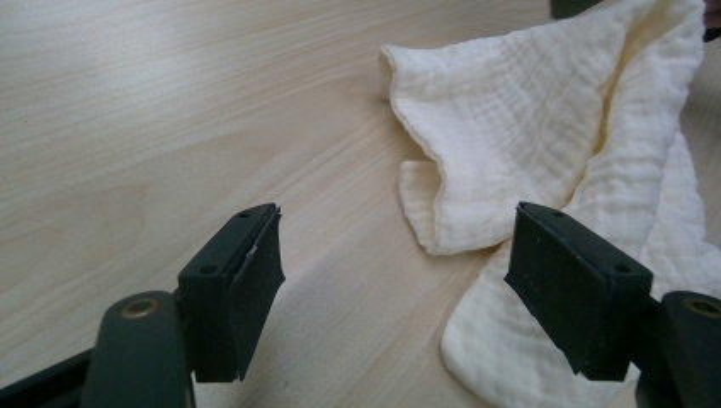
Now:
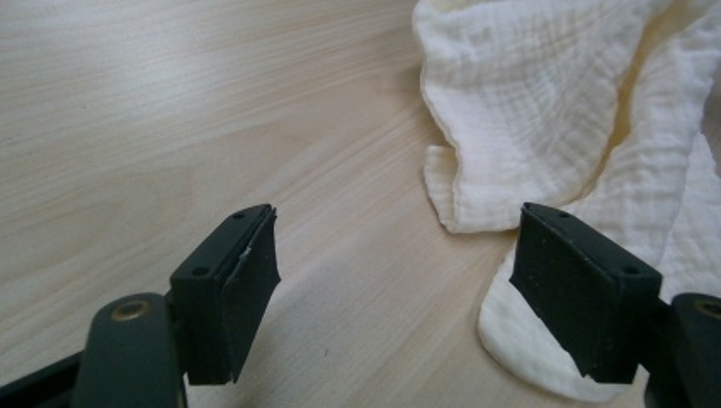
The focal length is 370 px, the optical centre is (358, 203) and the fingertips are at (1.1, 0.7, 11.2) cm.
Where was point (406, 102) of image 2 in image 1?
[376, 107]
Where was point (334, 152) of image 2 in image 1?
[299, 164]
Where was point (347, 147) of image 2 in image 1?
[313, 158]
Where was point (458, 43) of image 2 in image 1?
[428, 54]
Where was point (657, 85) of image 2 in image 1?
[633, 93]
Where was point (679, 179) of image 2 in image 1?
[653, 191]
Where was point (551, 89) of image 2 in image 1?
[525, 96]
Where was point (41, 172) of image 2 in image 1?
out of view
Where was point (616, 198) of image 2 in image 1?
[588, 209]
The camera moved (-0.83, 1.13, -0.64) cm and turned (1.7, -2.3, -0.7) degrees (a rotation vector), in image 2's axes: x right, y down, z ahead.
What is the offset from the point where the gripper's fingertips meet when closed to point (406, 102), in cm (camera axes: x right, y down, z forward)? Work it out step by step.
In image 1: (376, 107)
Lens distortion: small
Corrected for the turn = (376, 107) rotated by (-1.7, 2.3, 0.7) degrees = (392, 119)
Disparity in y = 119 − 102 = 17 px
Pixels from centre = 119 − 203 = -84 px
Depth = (focal length × move down − pixels from centre × move ahead) / disparity = (370 × 1.13 − (-84) × (-0.64)) / 17 = (418.1 − 53.76) / 17 = 364.34 / 17 = 21.4 cm
Right of the camera = (x − centre x) × depth / focal length = (406 − 358) × 21.4 / 370 = 2.8 cm
Down from the camera = (y − centre y) × depth / focal length = (102 − 203) × 21.4 / 370 = -5.8 cm
From the fingertips = (right, down, depth) − fingertips = (2.8, -5.8, 21.4) − (1.1, 0.7, 11.2) = (1.7, -6.5, 10.2) cm
Is that point where the fingertips would close? no
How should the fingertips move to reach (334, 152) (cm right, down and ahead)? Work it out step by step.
In image 1: (299, 164)
Lens distortion: small
Corrected for the turn = (299, 164) rotated by (-1.7, 2.3, 0.7) degrees = (315, 175)
Disparity in y = 175 − 152 = 23 px
Pixels from centre = 175 − 203 = -28 px
Depth = (focal length × move down − pixels from centre × move ahead) / disparity = (370 × 1.13 − (-28) × (-0.64)) / 23 = (418.1 − 17.92) / 23 = 400.18 / 23 = 17.4 cm
Right of the camera = (x − centre x) × depth / focal length = (334 − 358) × 17.4 / 370 = -1.1 cm
Down from the camera = (y − centre y) × depth / focal length = (152 − 203) × 17.4 / 370 = -2.4 cm
From the fingertips = (right, down, depth) − fingertips = (-1.1, -2.4, 17.4) − (1.1, 0.7, 11.2) = (-2.2, -3.1, 6.2) cm
Is that point where the fingertips would close? no
